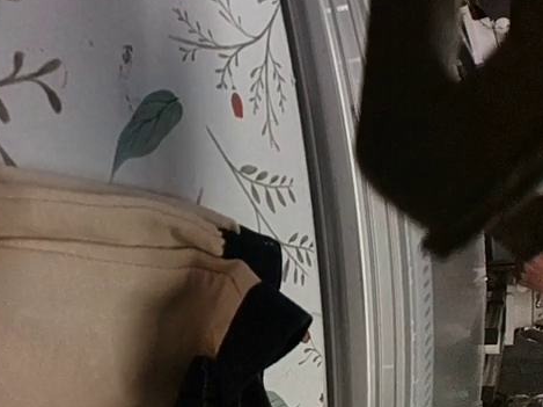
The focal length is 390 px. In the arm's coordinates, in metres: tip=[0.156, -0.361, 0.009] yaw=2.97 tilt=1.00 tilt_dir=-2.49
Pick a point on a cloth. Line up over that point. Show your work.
Cloth: at (45, 313)
Going straight down, the gripper lands at: (198, 365)
Offset right in the picture ≈ -0.047 m
Offset up in the picture ≈ 0.018 m
Picture right, in the arm's axes = (cos(yaw), sin(yaw)) = (cos(2.97), sin(2.97)) = (-0.985, 0.171)
Picture up, in the arm's axes = (-sin(yaw), cos(yaw)) = (-0.171, -0.985)
Move = offset right × picture right + offset up × picture up = -0.047 × (-0.985, 0.171) + 0.018 × (-0.171, -0.985) = (0.043, -0.026) m
Goal = tip + move = (0.156, -0.361) + (0.043, -0.026) = (0.199, -0.387) m
Distance to move = √(0.043² + (-0.026)²) = 0.050 m
Lined up to begin with (within 0.02 m)? 0.050 ≥ 0.02, so no
